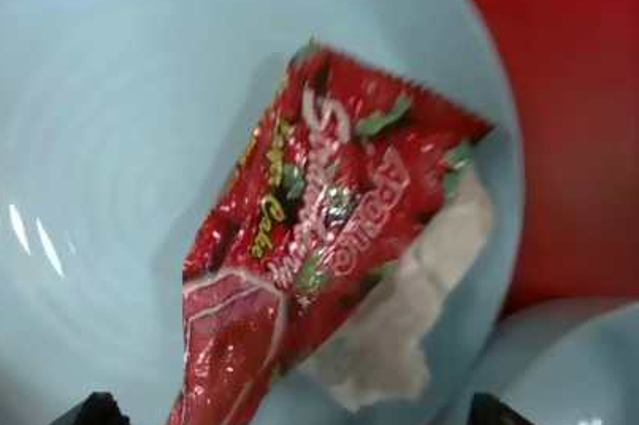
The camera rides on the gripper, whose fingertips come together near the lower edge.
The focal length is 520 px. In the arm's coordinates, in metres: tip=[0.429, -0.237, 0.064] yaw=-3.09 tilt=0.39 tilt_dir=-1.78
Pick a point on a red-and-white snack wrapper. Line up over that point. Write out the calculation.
Red-and-white snack wrapper: pixel (297, 252)
Where the gripper would land: (278, 359)
Gap right in the image ≈ 0.003 m
Gap up in the image ≈ 0.028 m
Image right, in the arm's axes = (cos(yaw), sin(yaw)) = (cos(-3.09), sin(-3.09)) = (-0.999, -0.052)
Image up, in the arm's axes = (-sin(yaw), cos(yaw)) = (0.052, -0.999)
Move = gap right × image right + gap up × image up = 0.003 × (-0.999, -0.052) + 0.028 × (0.052, -0.999) = (-0.002, -0.028) m
Goal = tip + move = (0.429, -0.237) + (-0.002, -0.028) = (0.427, -0.265) m
Length of the move = √((-0.002)² + (-0.028)²) = 0.028 m
Lined up to begin with (within 0.02 m)? 0.028 ≥ 0.02, so no
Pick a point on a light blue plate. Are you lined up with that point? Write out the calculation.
Light blue plate: pixel (29, 159)
Where the gripper would land: (278, 359)
Gap right in the image ≈ -0.070 m
Gap up in the image ≈ 0.051 m
Image right, in the arm's axes = (cos(yaw), sin(yaw)) = (cos(-3.09), sin(-3.09)) = (-0.999, -0.052)
Image up, in the arm's axes = (-sin(yaw), cos(yaw)) = (0.052, -0.999)
Move = gap right × image right + gap up × image up = -0.070 × (-0.999, -0.052) + 0.051 × (0.052, -0.999) = (0.073, -0.047) m
Goal = tip + move = (0.429, -0.237) + (0.073, -0.047) = (0.502, -0.284) m
Length of the move = √(0.073² + (-0.047)²) = 0.087 m
Lined up (within 0.02 m)? 0.087 ≥ 0.02, so no
